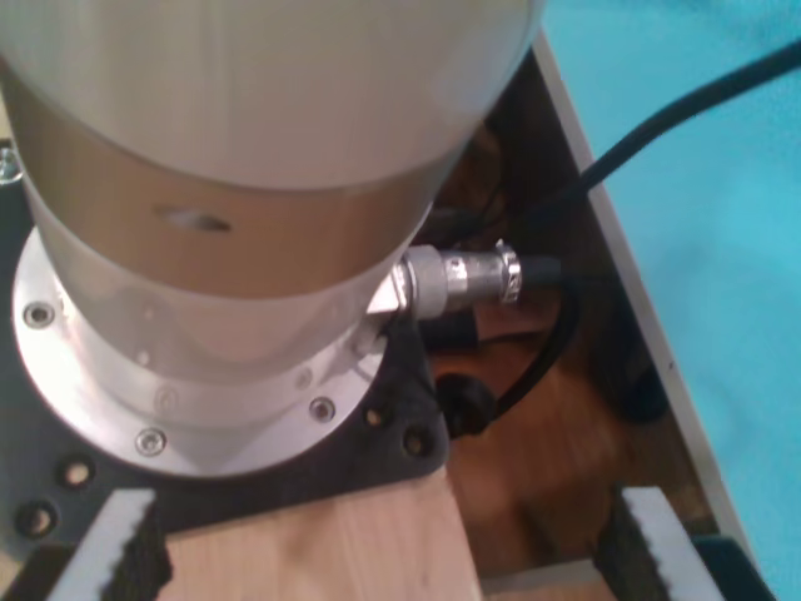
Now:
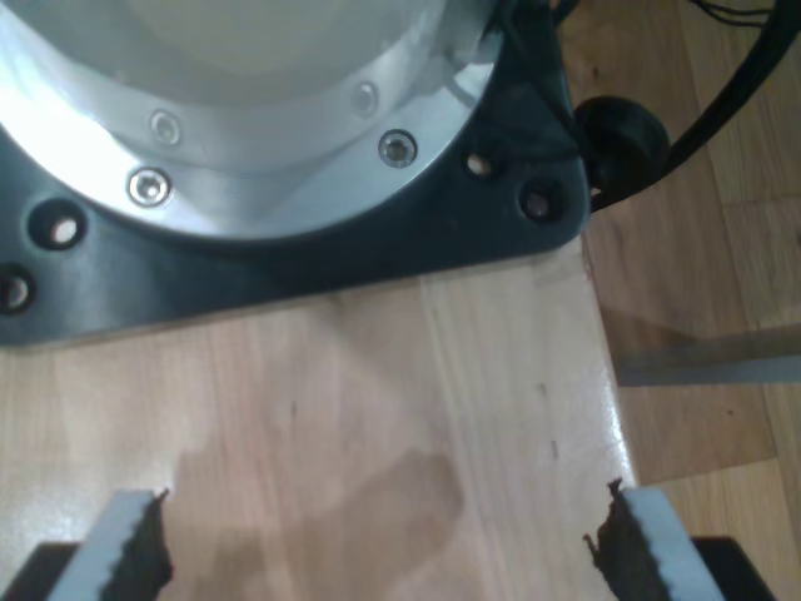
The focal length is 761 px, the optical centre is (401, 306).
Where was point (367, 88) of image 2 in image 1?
[305, 372]
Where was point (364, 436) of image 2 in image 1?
out of view
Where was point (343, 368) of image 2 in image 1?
[280, 570]
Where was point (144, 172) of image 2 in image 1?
[148, 431]
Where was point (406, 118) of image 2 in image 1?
[327, 389]
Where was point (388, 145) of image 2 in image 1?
[316, 408]
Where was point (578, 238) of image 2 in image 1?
[443, 467]
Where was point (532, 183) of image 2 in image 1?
[410, 429]
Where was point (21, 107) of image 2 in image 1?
[63, 388]
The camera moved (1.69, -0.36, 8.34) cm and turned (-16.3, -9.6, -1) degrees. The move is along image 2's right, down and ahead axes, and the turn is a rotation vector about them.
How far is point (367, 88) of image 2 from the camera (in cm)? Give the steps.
In image 1: (305, 372)
Lens distortion: small
Corrected for the turn = (305, 372) rotated by (16.3, 9.6, 1) degrees = (434, 153)
Disparity in x = 434 - 367 = 67 px
Pixels from centre = 434 - 401 = 33 px
Depth = (focal length · move right - pixels from centre · move ahead) / disparity = (761 · 1.69 - 33 · 8.34) / 67 = (1286.09 - 275.22) / 67 = 1010.87 / 67 = 15.1 cm
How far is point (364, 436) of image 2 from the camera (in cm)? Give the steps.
In image 1: out of view, so can't triangulate
Estimated depth ≈ 17.6 cm
